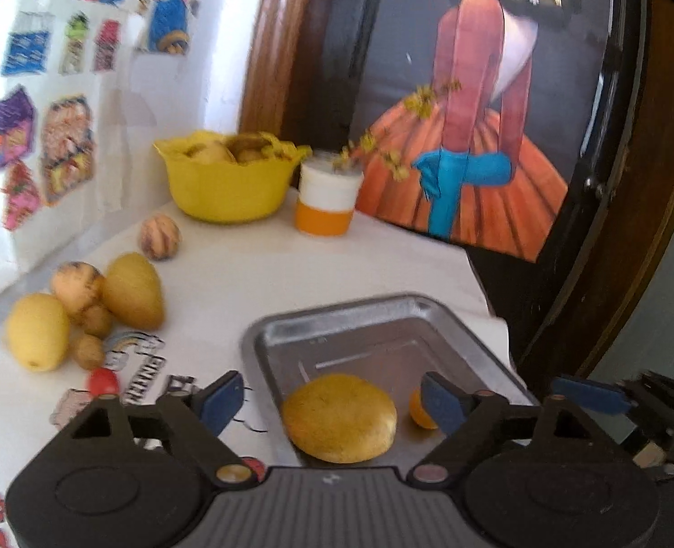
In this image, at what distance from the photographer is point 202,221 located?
426mm

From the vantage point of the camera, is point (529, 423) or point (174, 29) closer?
point (529, 423)

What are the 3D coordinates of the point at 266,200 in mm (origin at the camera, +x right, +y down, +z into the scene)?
(-92, -97, 426)

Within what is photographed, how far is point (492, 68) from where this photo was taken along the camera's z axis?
23.68 inches

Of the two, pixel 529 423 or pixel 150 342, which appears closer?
pixel 529 423

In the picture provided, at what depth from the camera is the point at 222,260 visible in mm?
360

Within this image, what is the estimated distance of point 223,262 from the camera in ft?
1.17

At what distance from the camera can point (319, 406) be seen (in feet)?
0.56

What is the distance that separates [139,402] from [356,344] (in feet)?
0.59

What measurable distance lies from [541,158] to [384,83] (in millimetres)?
429

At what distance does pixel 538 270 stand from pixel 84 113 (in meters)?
1.05

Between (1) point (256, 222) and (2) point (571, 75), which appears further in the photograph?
(2) point (571, 75)

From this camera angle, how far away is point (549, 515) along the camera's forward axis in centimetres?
3.7

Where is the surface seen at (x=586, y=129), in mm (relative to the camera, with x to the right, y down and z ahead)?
(651, -390, 635)

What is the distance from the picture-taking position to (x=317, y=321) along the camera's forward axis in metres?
0.28

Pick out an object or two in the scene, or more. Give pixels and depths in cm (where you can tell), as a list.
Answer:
- metal tray [375,329]: 30.2 cm
- large yellow fruit [339,418]: 16.4 cm
- white table [284,271]: 36.6 cm
- small orange [421,414]

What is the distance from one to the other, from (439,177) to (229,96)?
1.634 feet

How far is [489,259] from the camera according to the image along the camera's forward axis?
84.7 cm
